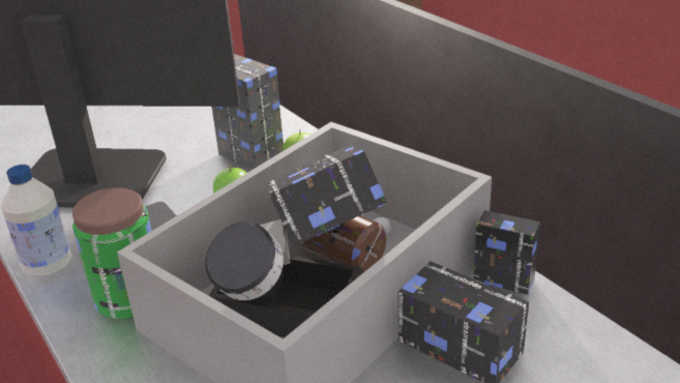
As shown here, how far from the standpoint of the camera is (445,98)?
1.48 m

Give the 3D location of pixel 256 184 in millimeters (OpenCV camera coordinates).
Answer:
(-110, -9, 1015)

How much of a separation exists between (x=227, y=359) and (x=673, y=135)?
0.69 meters

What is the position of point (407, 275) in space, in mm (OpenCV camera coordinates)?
(76, 95, 882)

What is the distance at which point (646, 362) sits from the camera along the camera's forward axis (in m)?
0.87

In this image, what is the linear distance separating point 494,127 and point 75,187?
2.366 feet

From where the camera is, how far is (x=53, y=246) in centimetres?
103.1

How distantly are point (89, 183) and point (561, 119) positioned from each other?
75.6 cm

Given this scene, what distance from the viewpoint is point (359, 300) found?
816 mm

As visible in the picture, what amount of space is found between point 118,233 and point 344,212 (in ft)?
0.86

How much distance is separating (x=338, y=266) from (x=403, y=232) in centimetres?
15.8

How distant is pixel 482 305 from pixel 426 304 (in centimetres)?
5.9

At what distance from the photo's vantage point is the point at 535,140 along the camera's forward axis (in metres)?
1.32

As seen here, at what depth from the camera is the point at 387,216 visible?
1115 millimetres

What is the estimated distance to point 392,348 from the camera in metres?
0.90

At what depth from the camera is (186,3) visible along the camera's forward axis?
41.89 inches

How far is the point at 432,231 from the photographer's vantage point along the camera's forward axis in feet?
2.94

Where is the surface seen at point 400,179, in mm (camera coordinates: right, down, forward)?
(81, -16, 1064)
